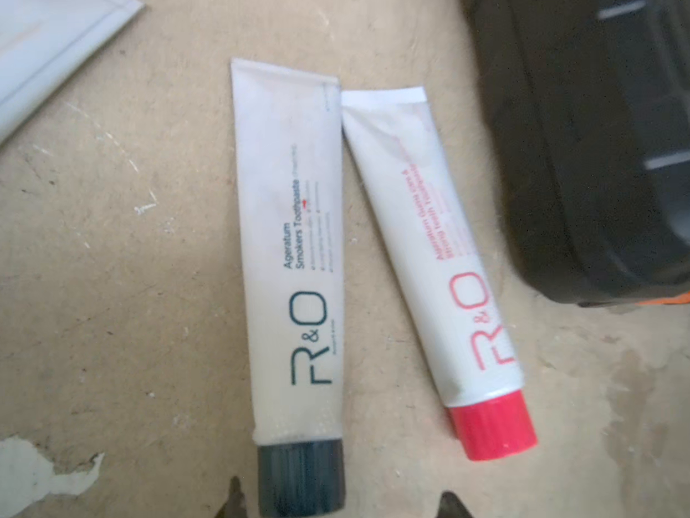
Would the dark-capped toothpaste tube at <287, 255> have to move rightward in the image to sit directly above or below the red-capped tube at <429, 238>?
yes
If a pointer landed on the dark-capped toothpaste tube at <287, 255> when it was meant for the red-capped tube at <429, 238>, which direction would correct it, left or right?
right
